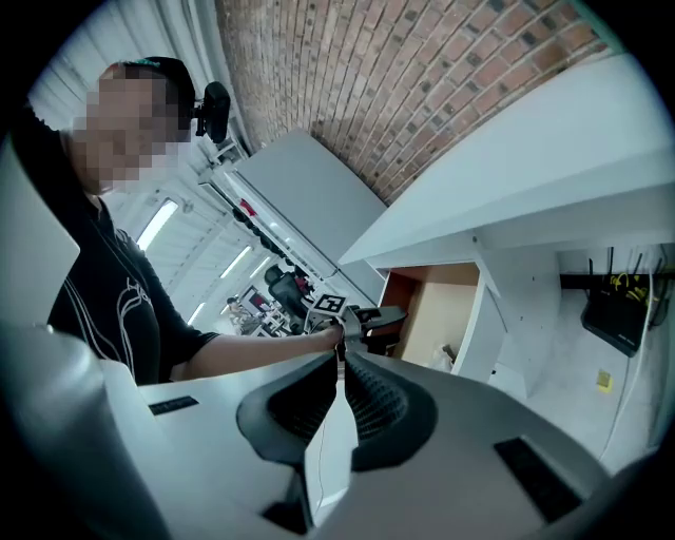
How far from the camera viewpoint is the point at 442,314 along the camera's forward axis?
35.2cm

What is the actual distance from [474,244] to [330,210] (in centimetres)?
81.2

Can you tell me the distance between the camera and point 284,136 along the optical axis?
2.686ft

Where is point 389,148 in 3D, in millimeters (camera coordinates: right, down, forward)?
(257, -624, 678)

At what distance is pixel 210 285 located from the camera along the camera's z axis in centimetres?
378.5

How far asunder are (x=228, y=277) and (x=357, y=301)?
4356mm

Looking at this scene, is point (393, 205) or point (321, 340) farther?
point (393, 205)

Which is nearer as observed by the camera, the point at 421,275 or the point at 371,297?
the point at 421,275

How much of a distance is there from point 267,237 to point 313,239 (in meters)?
0.909

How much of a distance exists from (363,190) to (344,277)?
1.841 feet

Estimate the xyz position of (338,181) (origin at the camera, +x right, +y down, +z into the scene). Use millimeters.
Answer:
(-9, -536, 894)

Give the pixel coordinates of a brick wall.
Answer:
(422, 75)

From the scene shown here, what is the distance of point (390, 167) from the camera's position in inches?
30.55

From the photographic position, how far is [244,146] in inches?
65.90

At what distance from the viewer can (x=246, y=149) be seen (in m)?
1.734

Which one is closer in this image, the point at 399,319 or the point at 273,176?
the point at 399,319

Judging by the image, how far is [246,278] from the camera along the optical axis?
4.059m

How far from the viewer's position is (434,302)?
15.51 inches
